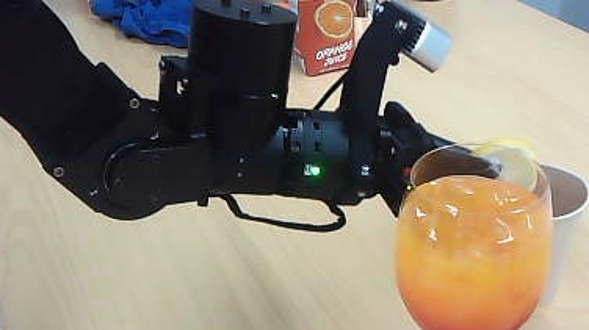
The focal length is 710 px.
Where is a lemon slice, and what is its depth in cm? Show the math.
Pixel: (513, 157)
Edges: (493, 140), (536, 181)
Size in pixels = sqrt((536 - 493)**2 + (181 - 140)**2) = 59 px
True size ~ 2.9 cm
Distance from the camera = focal length * true size / size in pixels = 710 * 2.9 / 59 = 34.9 cm
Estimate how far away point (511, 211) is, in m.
0.331
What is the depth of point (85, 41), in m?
1.055
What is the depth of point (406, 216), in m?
0.350
